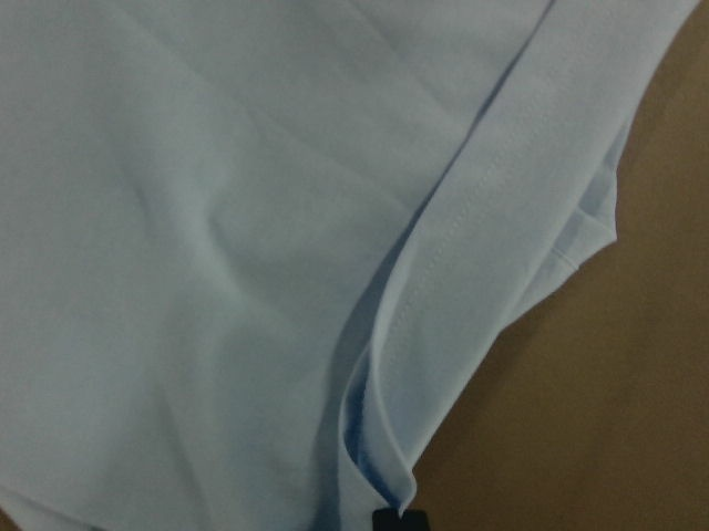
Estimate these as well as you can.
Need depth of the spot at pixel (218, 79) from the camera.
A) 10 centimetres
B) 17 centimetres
B
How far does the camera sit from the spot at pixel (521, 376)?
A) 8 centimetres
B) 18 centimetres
B
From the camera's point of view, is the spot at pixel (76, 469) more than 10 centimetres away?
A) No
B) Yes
B
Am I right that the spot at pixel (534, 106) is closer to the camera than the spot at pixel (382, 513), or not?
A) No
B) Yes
A
